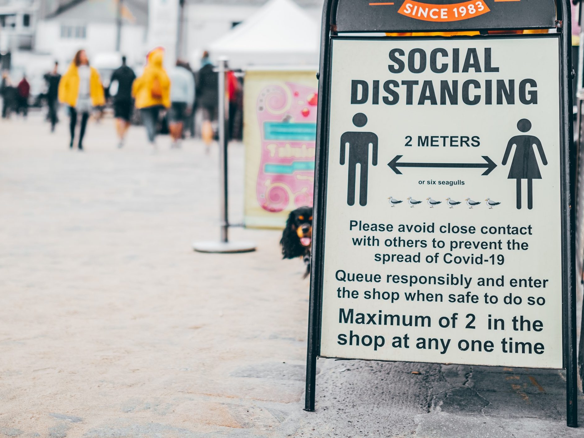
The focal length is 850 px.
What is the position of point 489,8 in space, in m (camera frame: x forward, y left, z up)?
(3.22, -0.75, 0.80)

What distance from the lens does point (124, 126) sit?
17766mm

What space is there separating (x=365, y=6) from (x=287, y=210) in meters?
2.62

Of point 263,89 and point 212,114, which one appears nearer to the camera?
point 263,89

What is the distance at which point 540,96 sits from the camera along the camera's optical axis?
122 inches

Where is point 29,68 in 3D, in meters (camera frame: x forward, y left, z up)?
(58.97, 18.35, 10.51)

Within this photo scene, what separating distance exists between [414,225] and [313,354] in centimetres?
60

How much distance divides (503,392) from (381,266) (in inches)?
29.9

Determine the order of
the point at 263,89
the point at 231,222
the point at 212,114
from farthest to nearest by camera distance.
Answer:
the point at 212,114 > the point at 231,222 > the point at 263,89

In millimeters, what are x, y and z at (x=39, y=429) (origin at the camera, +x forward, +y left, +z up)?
(2899, 867, -723)

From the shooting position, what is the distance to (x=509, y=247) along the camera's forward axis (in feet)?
10.1

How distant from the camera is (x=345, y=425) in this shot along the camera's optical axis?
9.89ft

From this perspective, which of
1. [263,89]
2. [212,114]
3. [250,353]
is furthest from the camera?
[212,114]

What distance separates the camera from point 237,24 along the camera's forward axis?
4019cm

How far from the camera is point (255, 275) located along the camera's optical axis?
18.3ft

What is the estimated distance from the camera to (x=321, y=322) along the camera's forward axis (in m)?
3.15

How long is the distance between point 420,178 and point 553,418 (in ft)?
3.27

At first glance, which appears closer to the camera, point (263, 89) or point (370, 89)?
point (370, 89)

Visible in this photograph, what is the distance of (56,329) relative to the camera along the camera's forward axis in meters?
4.16

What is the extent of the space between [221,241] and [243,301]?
1.69 m

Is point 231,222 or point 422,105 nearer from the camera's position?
point 422,105

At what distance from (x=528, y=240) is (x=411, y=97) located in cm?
68

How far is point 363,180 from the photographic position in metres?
3.17
